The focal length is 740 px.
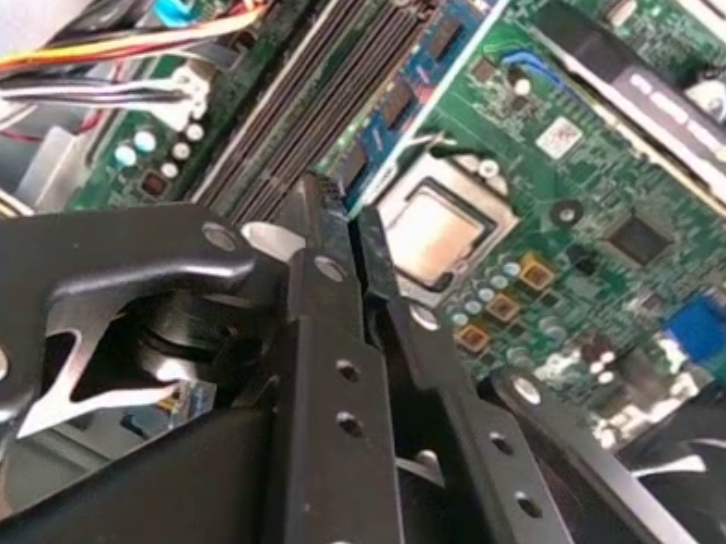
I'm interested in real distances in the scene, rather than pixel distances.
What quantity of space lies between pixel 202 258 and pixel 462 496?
0.050 m

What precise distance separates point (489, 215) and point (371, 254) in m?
0.140

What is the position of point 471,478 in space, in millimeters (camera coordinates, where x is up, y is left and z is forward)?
(-25, -13, 90)

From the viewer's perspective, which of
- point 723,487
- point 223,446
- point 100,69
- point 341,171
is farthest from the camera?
point 723,487

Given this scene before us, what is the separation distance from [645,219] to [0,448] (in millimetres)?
263

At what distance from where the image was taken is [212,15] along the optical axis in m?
0.240

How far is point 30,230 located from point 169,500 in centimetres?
4.3

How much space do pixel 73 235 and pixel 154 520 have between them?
0.045 metres

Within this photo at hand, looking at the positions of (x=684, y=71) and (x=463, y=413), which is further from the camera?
(x=684, y=71)

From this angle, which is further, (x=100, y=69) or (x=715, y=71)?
(x=715, y=71)

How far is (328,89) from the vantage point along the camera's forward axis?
0.828 ft

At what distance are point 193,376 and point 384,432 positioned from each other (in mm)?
37

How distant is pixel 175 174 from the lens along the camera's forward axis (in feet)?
0.874

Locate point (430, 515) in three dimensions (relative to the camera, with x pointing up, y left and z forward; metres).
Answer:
(-0.029, -0.008, 0.090)

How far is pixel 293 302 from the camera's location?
0.112m

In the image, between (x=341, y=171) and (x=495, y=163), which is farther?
(x=495, y=163)

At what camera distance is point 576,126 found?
0.270 meters

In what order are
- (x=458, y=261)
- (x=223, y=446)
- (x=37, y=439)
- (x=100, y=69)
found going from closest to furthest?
(x=223, y=446) < (x=100, y=69) < (x=458, y=261) < (x=37, y=439)

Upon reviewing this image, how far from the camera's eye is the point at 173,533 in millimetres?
69

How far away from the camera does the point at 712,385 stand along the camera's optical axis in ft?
0.866

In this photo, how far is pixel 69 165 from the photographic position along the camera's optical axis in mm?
277

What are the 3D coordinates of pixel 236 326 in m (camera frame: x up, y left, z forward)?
(-0.009, 0.020, 0.116)

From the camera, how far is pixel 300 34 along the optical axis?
23.6cm
